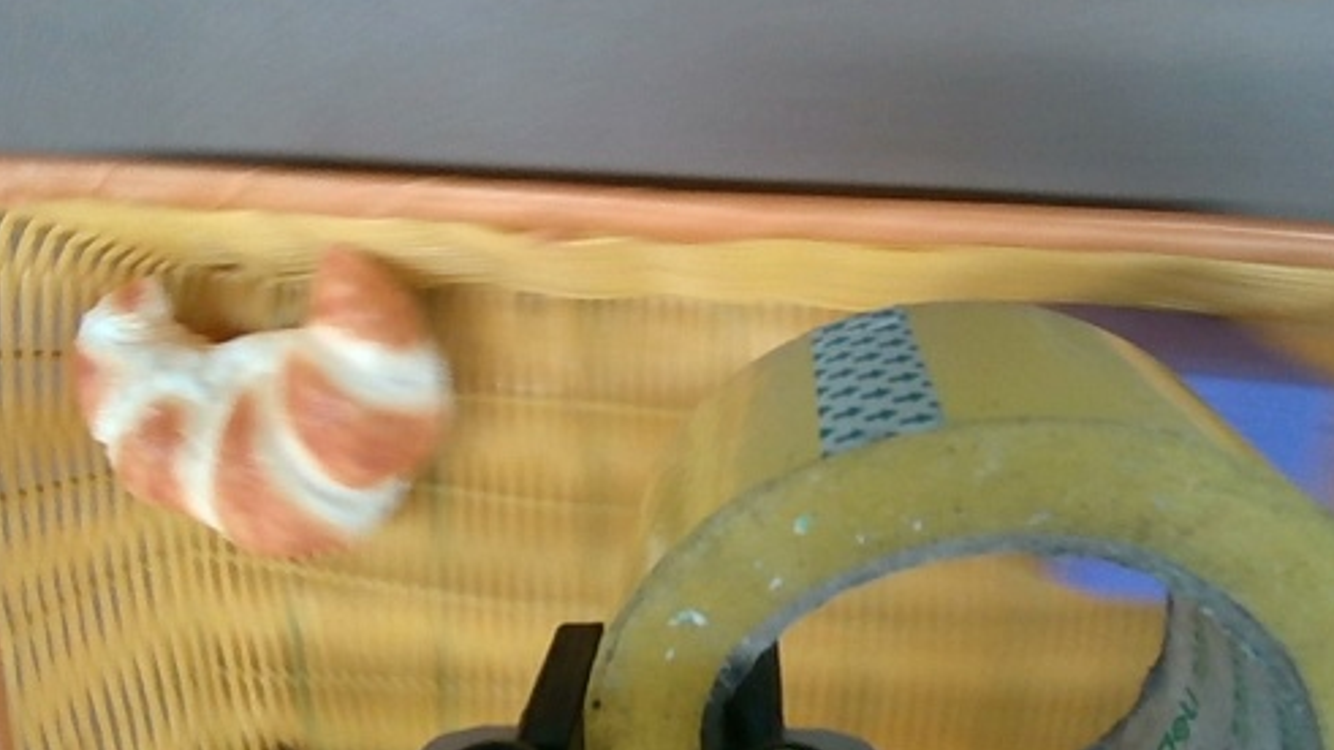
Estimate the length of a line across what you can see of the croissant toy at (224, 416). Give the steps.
True size ≈ 9.7 cm
Opposite edges: (93, 436), (448, 384)
Apparent size = √((448 − 93)² + (436 − 384)²) = 359 px
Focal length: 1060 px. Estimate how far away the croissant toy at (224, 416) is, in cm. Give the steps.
Distance = focal length × true size ÷ apparent size = 1060 × 9.7 ÷ 359 = 28.6 cm
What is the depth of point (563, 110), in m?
0.295
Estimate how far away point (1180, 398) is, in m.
0.132
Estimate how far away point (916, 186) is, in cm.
30.0
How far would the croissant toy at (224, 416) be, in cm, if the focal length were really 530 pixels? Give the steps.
Distance = focal length × true size ÷ apparent size = 530 × 9.7 ÷ 359 = 14.3 cm
